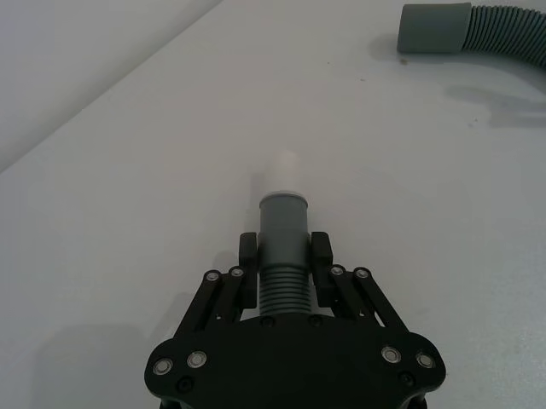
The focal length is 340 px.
If I drew a straight line from the point near (283, 282) to the collar near (281, 217), how long would it be? Use a full sentence.
=> A string stretched from the point near (283, 282) to the collar near (281, 217) would measure 30 mm.
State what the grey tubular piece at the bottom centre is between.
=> It is between the two black fingers of the gripper.
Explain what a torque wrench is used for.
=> A torque wrench is used to tighten a bolt or nut to a set amount of torque.
Find the depth of the surface at (211, 141). Use a full sentence.
=> Judging by eye, the surface at (211, 141) is 200 mm from the camera.
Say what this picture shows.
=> It shows a black gripper with a grey ribbed tubular piece between its fingers over a pale surface, with another grey hose end at the upper right.
Estimate the distance between the camera and the surface at (511, 178). Use a full sentence.
=> In camera coordinates, the surface at (511, 178) has a depth of 181 mm.
Tell me the distance between the camera and the collar near (281, 217). Use a full sentence.
=> The photo places the collar near (281, 217) at a depth of 158 mm.
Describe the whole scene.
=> A black gripper at the bottom of the view has its fingers on either side of a grey tubular piece with a ribbed section and a pale tip. Another grey ribbed hose with a smooth end enters from the upper right. The surface around them is plain and pale, with soft shadows and a few small specks.
